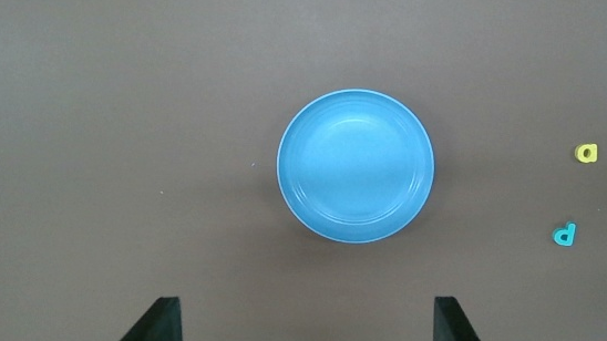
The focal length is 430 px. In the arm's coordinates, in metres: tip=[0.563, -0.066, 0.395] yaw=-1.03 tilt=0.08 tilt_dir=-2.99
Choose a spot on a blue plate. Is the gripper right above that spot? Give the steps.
Blue plate: pixel (356, 153)
Spot straight below the gripper: (337, 142)
Offset right in the picture ≈ 0.024 m
Offset up in the picture ≈ -0.014 m
Picture right, in the arm's axes = (cos(yaw), sin(yaw)) = (cos(-1.03), sin(-1.03)) = (0.515, -0.857)
Picture up, in the arm's axes = (-sin(yaw), cos(yaw)) = (0.857, 0.515)
Move = offset right · picture right + offset up · picture up = 0.024 · (0.515, -0.857) + (-0.014) · (0.857, 0.515) = (0.000, -0.028) m
Goal = tip + move = (0.563, -0.066) + (0.000, -0.028) = (0.563, -0.094) m
Distance to move = √(0.000² + (-0.028)²) = 0.028 m
Lined up (within 0.02 m)? 0.028 ≥ 0.02, so no
